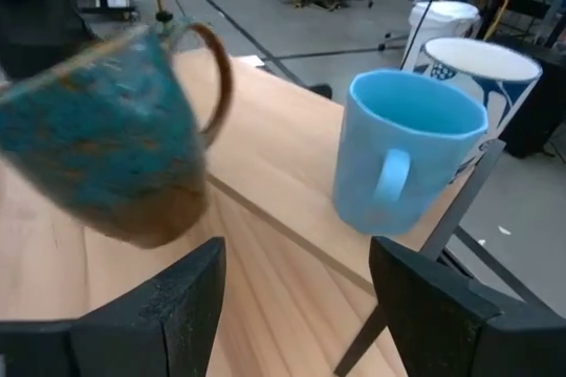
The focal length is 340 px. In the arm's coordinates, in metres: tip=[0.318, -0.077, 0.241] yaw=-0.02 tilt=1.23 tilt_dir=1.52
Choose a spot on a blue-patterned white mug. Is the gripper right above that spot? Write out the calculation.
Blue-patterned white mug: at (487, 69)
Going straight down, the gripper lands: below the picture
Offset right in the picture ≈ 0.145 m
Offset up in the picture ≈ 0.165 m
Picture right, in the arm's axes = (cos(yaw), sin(yaw)) = (cos(-0.02), sin(-0.02)) = (1.000, -0.020)
Picture up, in the arm's axes = (-sin(yaw), cos(yaw)) = (0.020, 1.000)
Move = offset right × picture right + offset up × picture up = 0.145 × (1.000, -0.020) + 0.165 × (0.020, 1.000) = (0.148, 0.162) m
Target = tip + move = (0.318, -0.077) + (0.148, 0.162) = (0.466, 0.085) m
Length of the move = √(0.148² + 0.162²) = 0.219 m
Lined up (within 0.02 m)? 0.219 ≥ 0.02, so no
